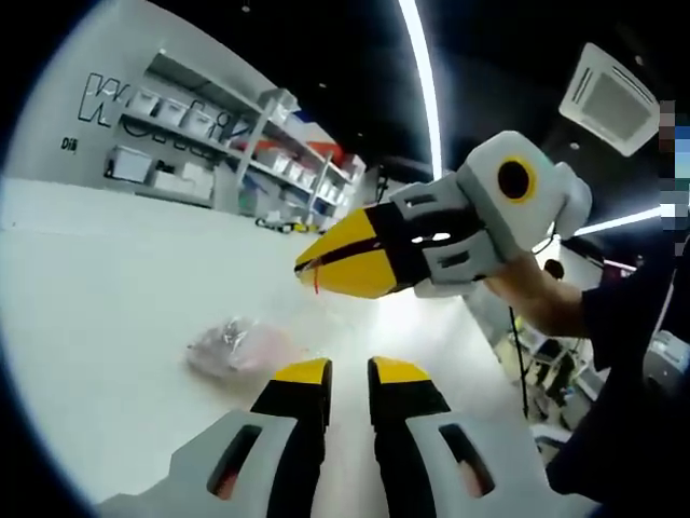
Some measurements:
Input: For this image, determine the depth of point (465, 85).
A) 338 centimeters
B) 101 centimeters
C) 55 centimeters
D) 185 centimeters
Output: D) 185 centimeters
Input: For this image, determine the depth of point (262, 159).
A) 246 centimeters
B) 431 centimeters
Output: A) 246 centimeters
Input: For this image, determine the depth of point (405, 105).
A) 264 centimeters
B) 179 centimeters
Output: A) 264 centimeters
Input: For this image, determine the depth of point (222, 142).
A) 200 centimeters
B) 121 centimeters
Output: A) 200 centimeters
